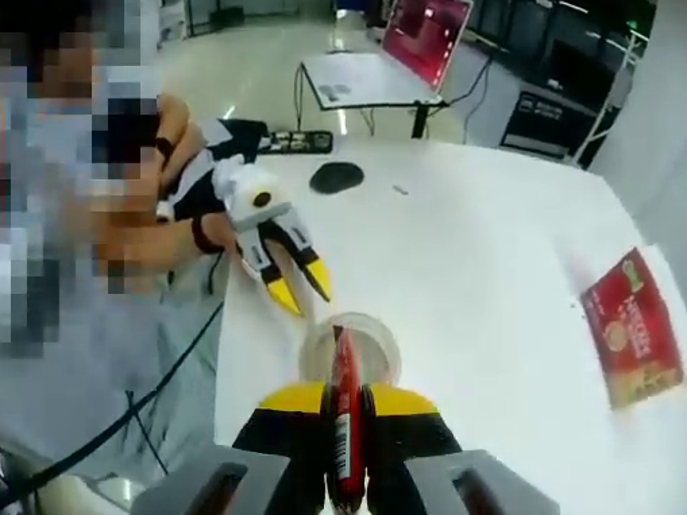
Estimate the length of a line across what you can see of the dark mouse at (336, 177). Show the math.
Physical size ≈ 9.8 cm
Opposite edges: (311, 177), (363, 177)
Size in pixels = 363 − 311 = 52 px
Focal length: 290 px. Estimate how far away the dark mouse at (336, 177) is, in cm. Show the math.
Depth = focal length × physical size ÷ size in pixels = 290 × 9.8 ÷ 52 = 54.7 cm
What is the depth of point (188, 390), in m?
0.354
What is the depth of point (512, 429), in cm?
27.7
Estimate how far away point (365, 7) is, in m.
3.230
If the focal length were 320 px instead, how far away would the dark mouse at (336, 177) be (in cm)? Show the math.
Depth = focal length × physical size ÷ size in pixels = 320 × 9.8 ÷ 52 = 60.3 cm
